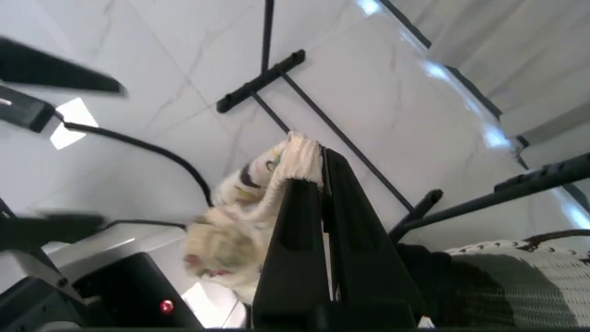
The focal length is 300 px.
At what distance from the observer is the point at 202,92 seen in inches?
42.11

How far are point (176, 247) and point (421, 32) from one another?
125.7 cm

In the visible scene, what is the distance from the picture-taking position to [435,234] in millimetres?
1025

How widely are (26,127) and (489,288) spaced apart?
147.4 centimetres

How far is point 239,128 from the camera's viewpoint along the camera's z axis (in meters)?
1.044

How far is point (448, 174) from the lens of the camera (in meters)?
1.107

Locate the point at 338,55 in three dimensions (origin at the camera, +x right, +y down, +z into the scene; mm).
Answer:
(189, -452, 1213)

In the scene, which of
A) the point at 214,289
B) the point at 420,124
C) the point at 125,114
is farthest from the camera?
the point at 420,124

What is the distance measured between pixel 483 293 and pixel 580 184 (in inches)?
25.07

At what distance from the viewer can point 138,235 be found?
660 mm

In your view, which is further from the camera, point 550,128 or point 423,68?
point 423,68

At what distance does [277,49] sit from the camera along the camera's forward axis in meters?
1.181

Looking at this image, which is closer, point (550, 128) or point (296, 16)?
point (550, 128)

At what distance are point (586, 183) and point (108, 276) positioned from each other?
154.3 cm

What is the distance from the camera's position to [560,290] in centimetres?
68.1

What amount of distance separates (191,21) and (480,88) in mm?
1189

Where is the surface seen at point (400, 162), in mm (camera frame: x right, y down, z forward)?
(397, -14, 1094)

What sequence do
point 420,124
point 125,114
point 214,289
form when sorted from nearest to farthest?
point 214,289 < point 125,114 < point 420,124

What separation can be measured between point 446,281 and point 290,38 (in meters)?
1.041

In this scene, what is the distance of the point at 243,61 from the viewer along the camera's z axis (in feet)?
3.735

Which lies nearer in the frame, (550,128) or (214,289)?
(214,289)

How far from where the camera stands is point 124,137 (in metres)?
0.969

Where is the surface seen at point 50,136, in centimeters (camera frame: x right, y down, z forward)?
(-76.9, -9.5, 93.5)
